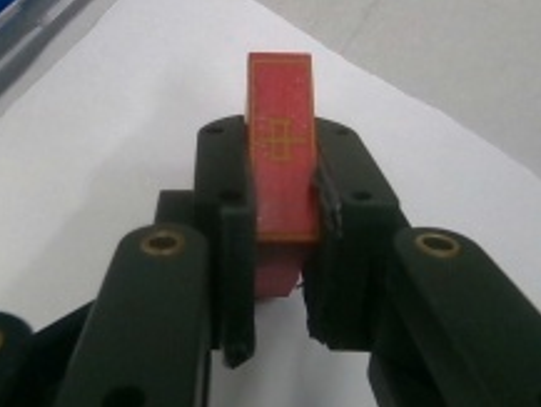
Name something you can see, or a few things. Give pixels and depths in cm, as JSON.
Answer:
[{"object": "red stamp", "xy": [280, 106], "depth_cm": 10.4}]

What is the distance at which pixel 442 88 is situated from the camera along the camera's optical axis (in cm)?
14.9

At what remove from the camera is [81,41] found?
13.1 centimetres

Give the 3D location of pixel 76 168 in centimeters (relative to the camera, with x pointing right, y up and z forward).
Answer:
(-4.4, 0.8, 11.9)

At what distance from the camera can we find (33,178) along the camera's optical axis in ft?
0.383

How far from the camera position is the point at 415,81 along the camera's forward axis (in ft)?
0.485

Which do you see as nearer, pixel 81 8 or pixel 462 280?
pixel 462 280

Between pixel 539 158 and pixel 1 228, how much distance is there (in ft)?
0.438

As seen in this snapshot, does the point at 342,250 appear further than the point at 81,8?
No

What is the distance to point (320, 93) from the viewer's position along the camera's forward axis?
140mm

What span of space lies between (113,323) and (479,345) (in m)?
0.042

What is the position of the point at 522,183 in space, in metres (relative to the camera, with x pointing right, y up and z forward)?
(0.064, 0.005, 0.143)

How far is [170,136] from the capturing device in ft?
0.417

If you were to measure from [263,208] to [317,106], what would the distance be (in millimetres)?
51

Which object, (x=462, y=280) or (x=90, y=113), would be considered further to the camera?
(x=90, y=113)

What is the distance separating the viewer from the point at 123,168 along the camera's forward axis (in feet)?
0.399

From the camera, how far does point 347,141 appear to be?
10.5 centimetres
